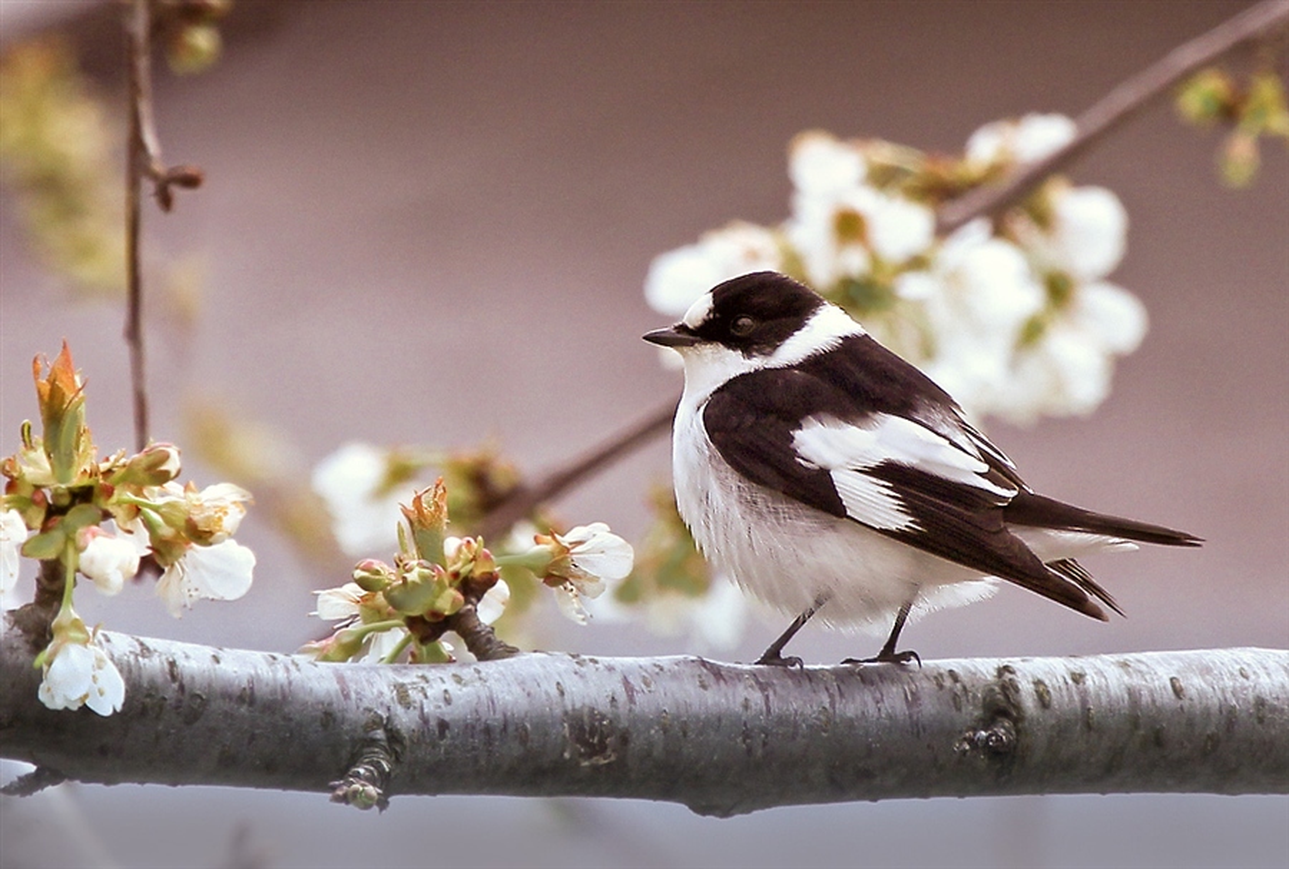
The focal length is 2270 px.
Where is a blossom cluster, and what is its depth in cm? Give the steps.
Location: (950, 287)
Edge pixels: (658, 256), (1143, 312)
Apparent span = sqrt((1143 - 658)**2 + (312 - 256)**2) = 488 px
Actual span ~ 13.0 cm
Distance = focal length * actual span / apparent span = 2270 * 13.0 / 488 = 60.5 cm
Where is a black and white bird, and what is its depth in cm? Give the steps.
Location: (855, 474)
Edge pixels: (645, 337), (1104, 616)
Apparent span = sqrt((1104 - 645)**2 + (616 - 337)**2) = 537 px
Actual span ~ 12.4 cm
Distance = focal length * actual span / apparent span = 2270 * 12.4 / 537 = 52.4 cm
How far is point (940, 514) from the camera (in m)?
0.495
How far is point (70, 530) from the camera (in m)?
0.397
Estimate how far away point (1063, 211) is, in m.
0.621
